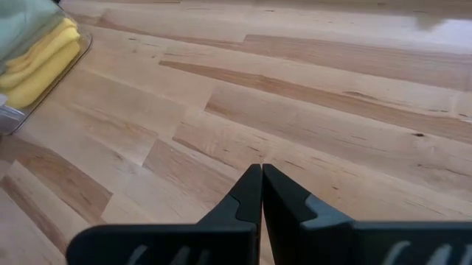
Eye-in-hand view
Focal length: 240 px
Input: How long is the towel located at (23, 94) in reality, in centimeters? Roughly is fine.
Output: 15 centimeters
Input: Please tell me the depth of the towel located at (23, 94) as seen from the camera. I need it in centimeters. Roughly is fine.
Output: 41 centimeters
